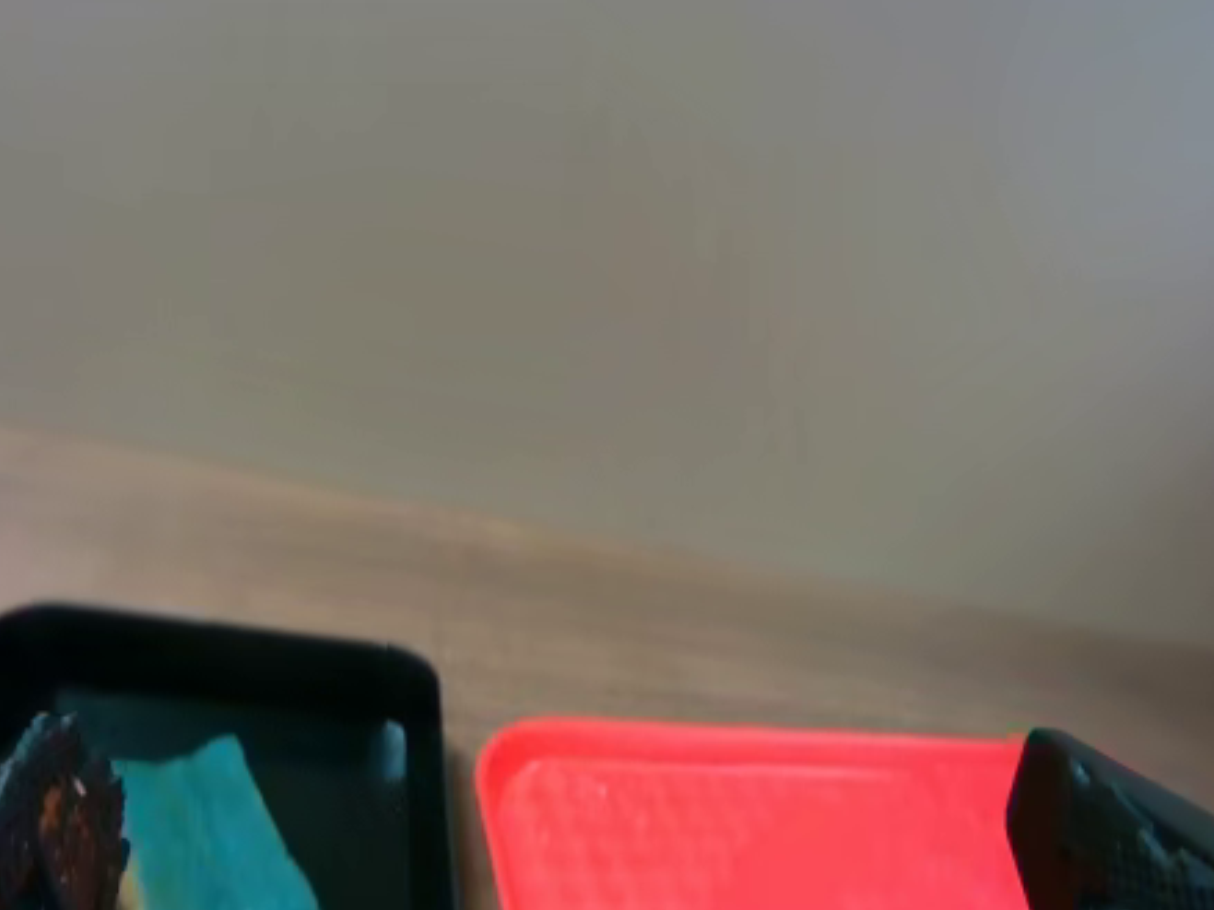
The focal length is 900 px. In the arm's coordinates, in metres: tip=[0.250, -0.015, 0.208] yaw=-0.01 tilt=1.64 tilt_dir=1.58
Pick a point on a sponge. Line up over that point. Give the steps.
Sponge: pixel (217, 892)
Spot straight below the gripper: below the picture
Offset right in the picture ≈ -0.060 m
Offset up in the picture ≈ 0.134 m
Picture right, in the arm's axes = (cos(yaw), sin(yaw)) = (cos(-0.01), sin(-0.01)) = (1.000, -0.010)
Picture up, in the arm's axes = (-sin(yaw), cos(yaw)) = (0.010, 1.000)
Move = offset right * picture right + offset up * picture up = -0.060 * (1.000, -0.010) + 0.134 * (0.010, 1.000) = (-0.059, 0.135) m
New position = tip + move = (0.250, -0.015) + (-0.059, 0.135) = (0.191, 0.120) m
Length of the move = sqrt((-0.059)^2 + 0.135^2) = 0.147 m
Already lined up (within 0.02 m)? 0.147 >= 0.02, so no
